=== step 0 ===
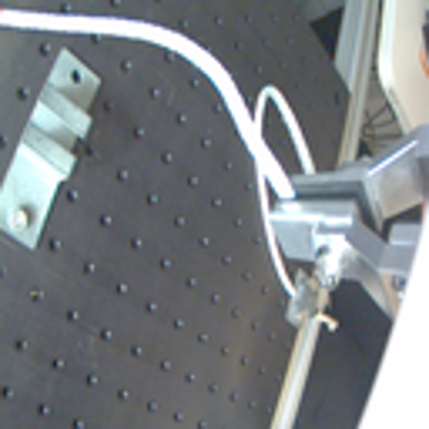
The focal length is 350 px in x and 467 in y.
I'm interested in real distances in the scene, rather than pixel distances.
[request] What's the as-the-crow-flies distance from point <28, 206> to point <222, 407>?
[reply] approximately 20 centimeters
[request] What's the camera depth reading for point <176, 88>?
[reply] approximately 25 centimeters
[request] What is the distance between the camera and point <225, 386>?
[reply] approximately 28 centimeters
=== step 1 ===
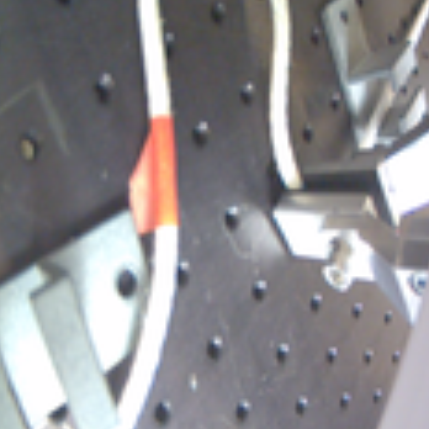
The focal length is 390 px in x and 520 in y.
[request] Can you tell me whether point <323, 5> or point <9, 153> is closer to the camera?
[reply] point <9, 153>
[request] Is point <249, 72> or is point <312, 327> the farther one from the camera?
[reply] point <312, 327>
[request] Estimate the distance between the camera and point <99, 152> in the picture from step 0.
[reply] approximately 22 centimeters
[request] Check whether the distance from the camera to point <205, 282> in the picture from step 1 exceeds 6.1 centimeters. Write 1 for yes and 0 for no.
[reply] 1
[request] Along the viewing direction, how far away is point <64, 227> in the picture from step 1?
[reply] approximately 10 centimeters
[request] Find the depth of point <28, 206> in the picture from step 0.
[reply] approximately 19 centimeters
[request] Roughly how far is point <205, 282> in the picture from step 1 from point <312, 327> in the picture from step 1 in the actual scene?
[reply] approximately 6 centimeters
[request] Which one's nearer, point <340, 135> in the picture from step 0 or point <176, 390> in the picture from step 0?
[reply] point <176, 390> in the picture from step 0
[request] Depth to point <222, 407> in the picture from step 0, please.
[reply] approximately 28 centimeters
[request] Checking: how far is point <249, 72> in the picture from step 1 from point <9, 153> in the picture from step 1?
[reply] approximately 9 centimeters
